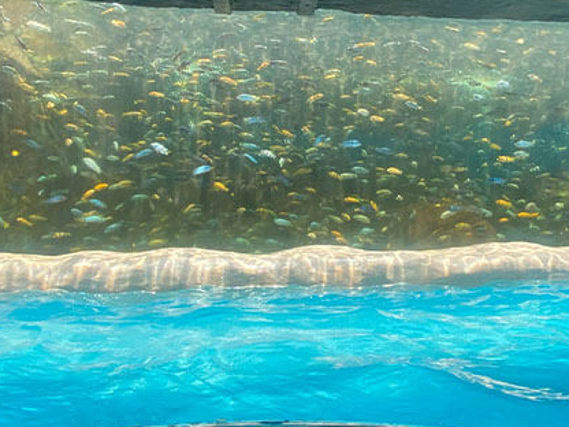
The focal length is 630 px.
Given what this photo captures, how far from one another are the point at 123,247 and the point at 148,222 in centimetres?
65

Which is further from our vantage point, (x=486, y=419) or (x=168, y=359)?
(x=168, y=359)

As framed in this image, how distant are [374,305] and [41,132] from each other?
774 centimetres

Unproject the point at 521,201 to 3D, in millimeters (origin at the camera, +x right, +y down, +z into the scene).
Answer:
(5203, -255, 13473)

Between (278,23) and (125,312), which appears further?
(278,23)

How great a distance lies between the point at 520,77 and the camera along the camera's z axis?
46.1ft

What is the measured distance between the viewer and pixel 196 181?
12.4 m

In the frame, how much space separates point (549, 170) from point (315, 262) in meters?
8.44

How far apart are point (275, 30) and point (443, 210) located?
5.07 metres

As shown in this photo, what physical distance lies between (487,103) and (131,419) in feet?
40.1

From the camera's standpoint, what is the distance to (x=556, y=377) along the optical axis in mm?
4111

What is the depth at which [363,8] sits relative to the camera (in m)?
3.45

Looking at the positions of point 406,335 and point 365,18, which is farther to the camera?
point 365,18

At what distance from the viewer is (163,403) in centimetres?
386

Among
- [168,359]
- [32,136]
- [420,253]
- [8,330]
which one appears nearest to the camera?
[168,359]

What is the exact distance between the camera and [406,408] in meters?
3.68

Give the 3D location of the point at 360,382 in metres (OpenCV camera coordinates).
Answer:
(0.50, 1.11, 4.13)

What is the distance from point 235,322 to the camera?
5.95m

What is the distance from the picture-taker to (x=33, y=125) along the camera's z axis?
456 inches

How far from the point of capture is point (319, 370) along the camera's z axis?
14.6ft

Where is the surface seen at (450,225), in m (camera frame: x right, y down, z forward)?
(3.37, 0.23, 12.57)

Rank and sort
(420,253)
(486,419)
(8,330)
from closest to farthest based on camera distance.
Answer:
(486,419), (8,330), (420,253)

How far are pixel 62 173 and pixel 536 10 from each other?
33.7 feet
